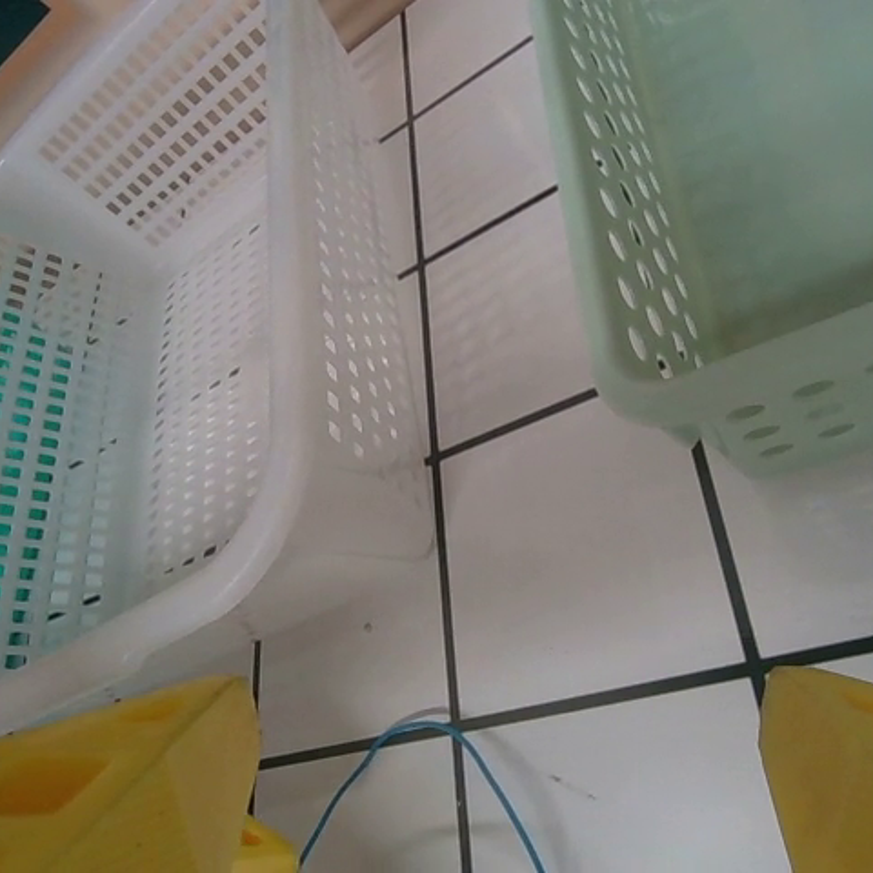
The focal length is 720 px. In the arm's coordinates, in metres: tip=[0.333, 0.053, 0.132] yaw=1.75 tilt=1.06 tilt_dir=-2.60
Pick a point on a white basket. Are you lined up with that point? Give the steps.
White basket: at (302, 330)
Where the gripper would land if lowered vertically: (769, 760)
Gap right in the picture: about -0.068 m
Gap up in the picture: about 0.099 m
Picture right, in the arm's axes = (cos(yaw), sin(yaw)) = (cos(1.75), sin(1.75)) = (-0.178, 0.984)
Picture up, in the arm's axes = (-sin(yaw), cos(yaw)) = (-0.984, -0.178)
Move = gap right * picture right + gap up * picture up = -0.068 * (-0.178, 0.984) + 0.099 * (-0.984, -0.178) = (-0.085, -0.085) m
Goal = tip + move = (0.333, 0.053) + (-0.085, -0.085) = (0.248, -0.032) m
Distance to move = sqrt((-0.085)^2 + (-0.085)^2) = 0.120 m
Lined up (within 0.02 m)? 0.120 >= 0.02, so no
